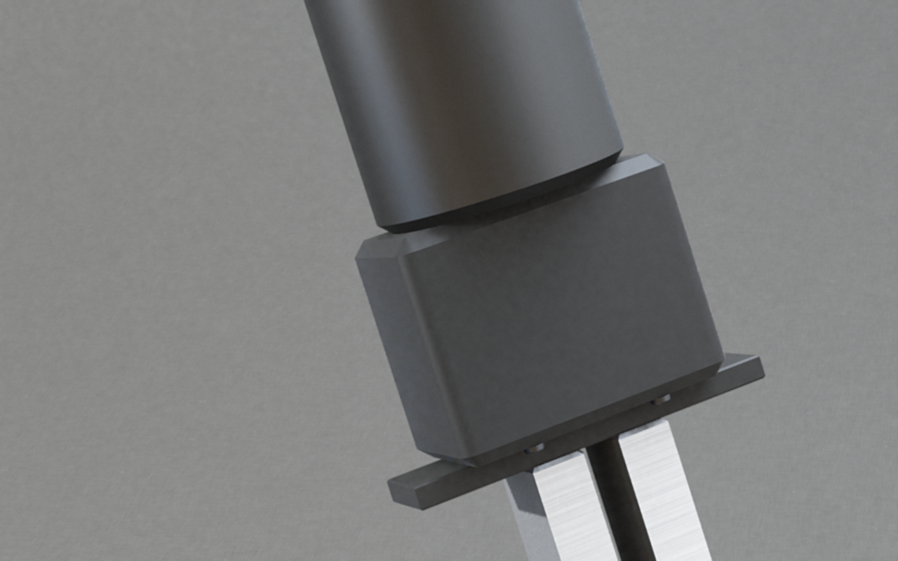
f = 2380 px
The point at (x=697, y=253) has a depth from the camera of 3273 mm.
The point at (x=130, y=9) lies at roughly 4600 mm from the camera.
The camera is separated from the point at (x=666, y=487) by 571 mm.
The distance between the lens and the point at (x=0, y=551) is 2684 mm.
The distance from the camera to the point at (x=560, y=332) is 554 mm.
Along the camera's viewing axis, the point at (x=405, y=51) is 538 mm out.
